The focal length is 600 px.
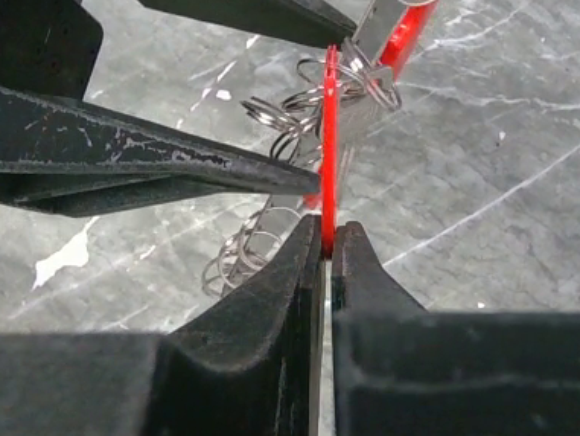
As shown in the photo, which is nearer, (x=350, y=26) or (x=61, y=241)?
(x=350, y=26)

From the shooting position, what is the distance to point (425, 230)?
0.362m

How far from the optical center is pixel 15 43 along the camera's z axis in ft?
0.509

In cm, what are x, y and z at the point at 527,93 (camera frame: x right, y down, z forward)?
(15.6, -8.1, 37.4)

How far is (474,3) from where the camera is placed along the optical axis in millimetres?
380

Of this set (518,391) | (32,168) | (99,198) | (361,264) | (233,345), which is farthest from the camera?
(99,198)

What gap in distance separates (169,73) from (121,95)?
0.031 m

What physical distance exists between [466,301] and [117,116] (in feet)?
0.902

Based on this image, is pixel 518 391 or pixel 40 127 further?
pixel 40 127

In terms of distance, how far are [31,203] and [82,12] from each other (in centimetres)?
5.7

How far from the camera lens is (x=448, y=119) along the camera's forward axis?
37.0 centimetres

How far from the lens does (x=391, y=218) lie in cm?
36.3

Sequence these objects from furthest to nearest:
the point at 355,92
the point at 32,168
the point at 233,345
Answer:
the point at 355,92 → the point at 32,168 → the point at 233,345

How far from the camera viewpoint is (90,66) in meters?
0.187

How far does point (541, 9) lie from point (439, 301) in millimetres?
209

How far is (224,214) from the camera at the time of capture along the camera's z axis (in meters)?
0.360

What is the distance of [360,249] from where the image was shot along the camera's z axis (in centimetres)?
11.8

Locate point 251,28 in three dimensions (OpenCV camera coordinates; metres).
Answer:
(-0.011, -0.057, 0.177)

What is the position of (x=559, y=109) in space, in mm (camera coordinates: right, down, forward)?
(178, -71, 373)

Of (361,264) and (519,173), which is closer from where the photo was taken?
(361,264)

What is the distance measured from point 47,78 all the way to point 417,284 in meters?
0.250

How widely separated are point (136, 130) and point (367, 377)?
115 mm

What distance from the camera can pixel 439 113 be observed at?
371 mm
